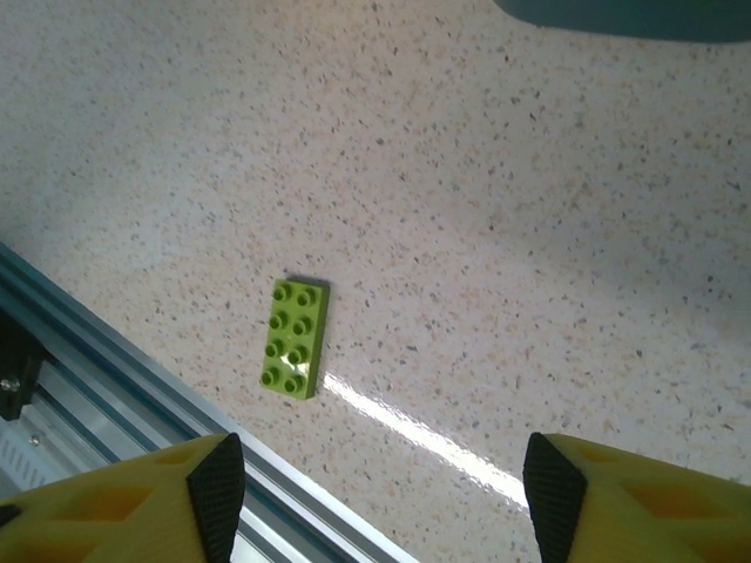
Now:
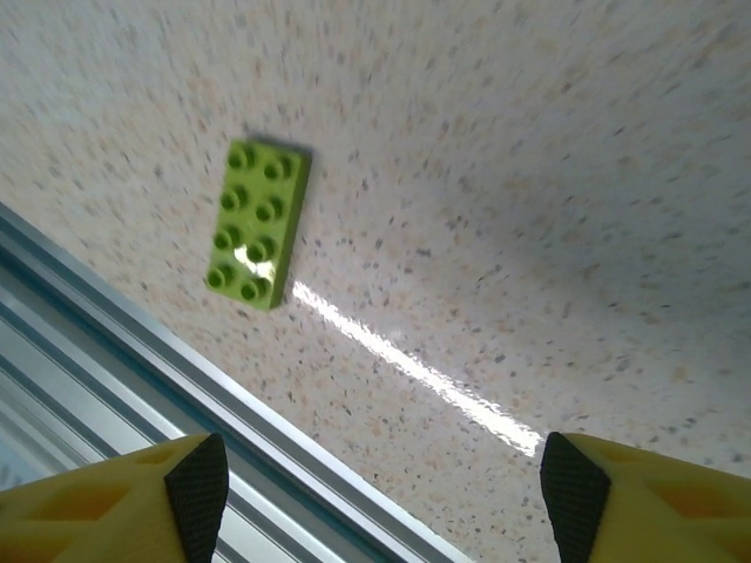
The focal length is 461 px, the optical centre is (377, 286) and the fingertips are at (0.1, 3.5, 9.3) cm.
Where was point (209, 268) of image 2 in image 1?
[262, 371]
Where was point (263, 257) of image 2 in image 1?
[299, 360]
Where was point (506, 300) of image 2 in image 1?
[473, 379]
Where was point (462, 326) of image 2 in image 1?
[445, 401]
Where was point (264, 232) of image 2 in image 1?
[299, 342]
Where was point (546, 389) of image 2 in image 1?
[513, 447]
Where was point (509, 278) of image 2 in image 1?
[473, 362]
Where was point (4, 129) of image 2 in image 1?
[126, 284]
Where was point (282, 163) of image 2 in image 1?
[309, 293]
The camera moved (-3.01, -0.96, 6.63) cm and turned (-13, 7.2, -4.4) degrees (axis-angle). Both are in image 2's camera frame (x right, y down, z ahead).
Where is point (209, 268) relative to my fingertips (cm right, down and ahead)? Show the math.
Same point in image 1: (262, 371)
Lens distortion: small, but there's too little parallax to triangulate reliably
Depth by eye ~ 19.2 cm
Right of the camera = (x - centre x) * depth / focal length = (209 - 377) * 19.2 / 461 = -7.0 cm
Down from the camera = (y - centre y) * depth / focal length = (268 - 286) * 19.2 / 461 = -0.7 cm
From the fingertips = (right, down, depth) - fingertips = (-7.0, -0.7, 19.2) - (0.1, 3.5, 9.3) = (-7.1, -4.2, 9.9) cm
Between the fingers? no
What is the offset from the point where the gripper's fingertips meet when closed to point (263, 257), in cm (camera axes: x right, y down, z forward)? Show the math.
Same point in image 1: (299, 360)
Lens distortion: small
With the camera's turn undone = (299, 360) rotated by (13, -7.2, 4.4) degrees = (237, 247)
Shift in x = 237 - 263 = -26 px
Pixels from centre = 237 - 377 = -140 px
Depth = (focal length * move right - pixels from centre * move ahead) / shift = (461 * (-3.01) - (-140) * 6.63) / (-26) = (-1387.61 - (-928.2)) / (-26) = -459.41 / (-26) = 17.7 cm
Right of the camera = (x - centre x) * depth / focal length = (263 - 377) * 17.7 / 461 = -4.4 cm
Down from the camera = (y - centre y) * depth / focal length = (257 - 286) * 17.7 / 461 = -1.1 cm
From the fingertips = (right, down, depth) - fingertips = (-4.4, -1.1, 17.7) - (0.1, 3.5, 9.3) = (-4.5, -4.6, 8.4) cm
Between the fingers? no
